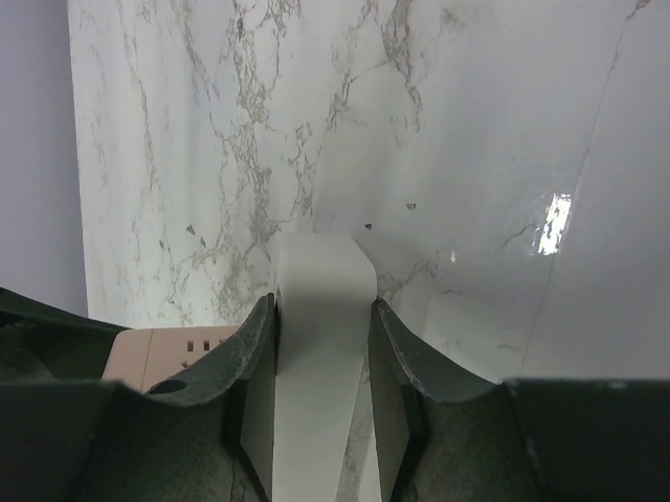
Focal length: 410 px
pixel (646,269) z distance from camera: 4 inches.
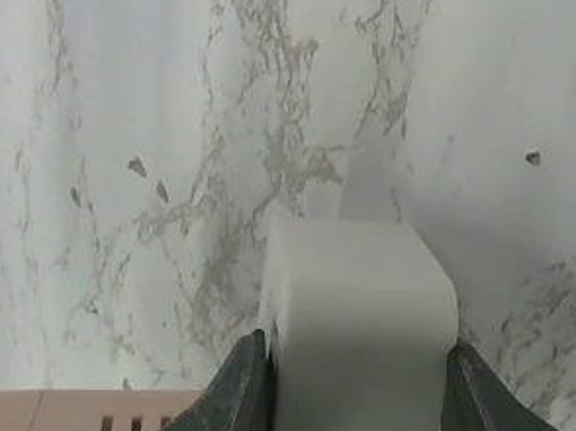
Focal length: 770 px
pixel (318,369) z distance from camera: 5 inches.
